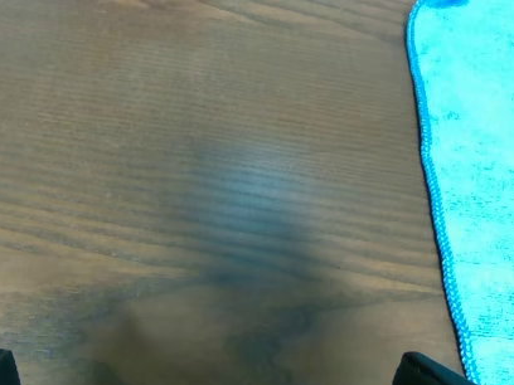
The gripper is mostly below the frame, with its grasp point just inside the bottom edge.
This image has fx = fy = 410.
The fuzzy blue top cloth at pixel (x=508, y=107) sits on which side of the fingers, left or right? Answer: right
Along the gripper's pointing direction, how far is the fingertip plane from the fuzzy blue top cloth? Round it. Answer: around 20 cm
